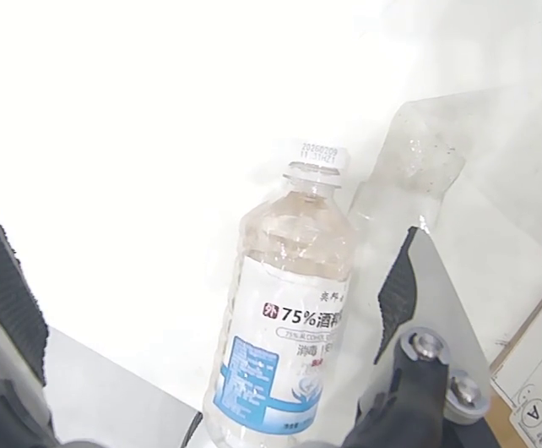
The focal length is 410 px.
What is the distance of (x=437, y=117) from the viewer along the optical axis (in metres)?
0.241

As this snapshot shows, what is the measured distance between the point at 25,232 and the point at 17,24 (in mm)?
150

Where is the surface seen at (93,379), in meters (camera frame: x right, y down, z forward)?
(-0.456, 0.406, 0.990)

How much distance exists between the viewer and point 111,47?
9.65 inches

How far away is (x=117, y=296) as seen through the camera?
28.2 cm

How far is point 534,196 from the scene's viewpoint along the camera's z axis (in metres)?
0.246

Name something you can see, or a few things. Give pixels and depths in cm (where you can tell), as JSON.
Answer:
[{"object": "clear scrap", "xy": [408, 167]}, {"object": "bottle", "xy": [285, 320], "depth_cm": 20.7}]

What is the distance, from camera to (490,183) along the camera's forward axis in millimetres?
247

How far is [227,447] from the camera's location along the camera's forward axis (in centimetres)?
22.8

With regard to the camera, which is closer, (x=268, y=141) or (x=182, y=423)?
(x=268, y=141)

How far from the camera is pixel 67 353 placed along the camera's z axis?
3.235 ft

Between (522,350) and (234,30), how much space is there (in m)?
0.248

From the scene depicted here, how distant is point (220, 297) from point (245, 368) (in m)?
0.068

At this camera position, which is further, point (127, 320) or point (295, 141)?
point (127, 320)

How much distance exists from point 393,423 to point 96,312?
10.22 inches

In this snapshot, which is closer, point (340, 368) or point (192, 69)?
point (192, 69)

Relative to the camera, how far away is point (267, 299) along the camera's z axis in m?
0.207

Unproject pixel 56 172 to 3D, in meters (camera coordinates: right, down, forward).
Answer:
(-0.152, -0.037, 0.267)
